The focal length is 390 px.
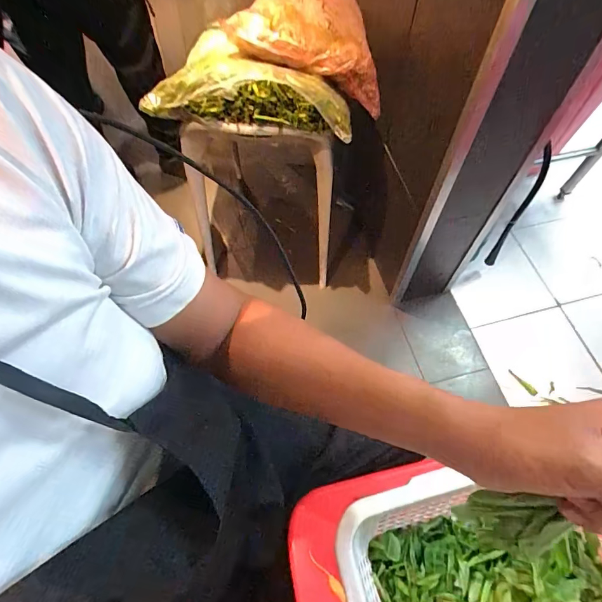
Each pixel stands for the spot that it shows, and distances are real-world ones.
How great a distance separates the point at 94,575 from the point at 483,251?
4.504ft

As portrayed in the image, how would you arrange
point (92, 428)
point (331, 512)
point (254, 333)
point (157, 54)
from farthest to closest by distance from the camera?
1. point (157, 54)
2. point (331, 512)
3. point (254, 333)
4. point (92, 428)

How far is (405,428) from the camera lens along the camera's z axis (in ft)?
0.94

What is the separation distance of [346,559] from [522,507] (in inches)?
6.63

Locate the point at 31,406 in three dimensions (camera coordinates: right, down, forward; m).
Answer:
(-0.137, 0.053, 0.199)

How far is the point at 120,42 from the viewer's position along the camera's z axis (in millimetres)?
1180

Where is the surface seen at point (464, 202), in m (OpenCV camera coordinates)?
(0.441, -0.264, 1.053)

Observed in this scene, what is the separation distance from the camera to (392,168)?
4.206 feet

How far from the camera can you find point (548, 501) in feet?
0.83

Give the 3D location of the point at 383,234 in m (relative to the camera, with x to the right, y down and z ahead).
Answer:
(0.334, -0.270, 1.589)

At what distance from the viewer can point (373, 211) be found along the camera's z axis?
4.981ft

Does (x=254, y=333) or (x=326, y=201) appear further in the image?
(x=326, y=201)

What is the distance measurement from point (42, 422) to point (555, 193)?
1792mm

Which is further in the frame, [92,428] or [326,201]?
[326,201]

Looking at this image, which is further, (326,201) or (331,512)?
(326,201)

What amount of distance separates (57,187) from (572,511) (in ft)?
1.15

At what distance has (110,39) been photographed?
116.0cm

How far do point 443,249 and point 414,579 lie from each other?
959mm

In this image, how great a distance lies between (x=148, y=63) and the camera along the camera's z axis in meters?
1.26

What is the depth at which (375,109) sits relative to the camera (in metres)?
0.90

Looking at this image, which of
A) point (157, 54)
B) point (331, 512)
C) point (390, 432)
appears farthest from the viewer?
point (157, 54)

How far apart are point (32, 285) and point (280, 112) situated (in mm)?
736

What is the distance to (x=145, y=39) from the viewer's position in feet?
3.96
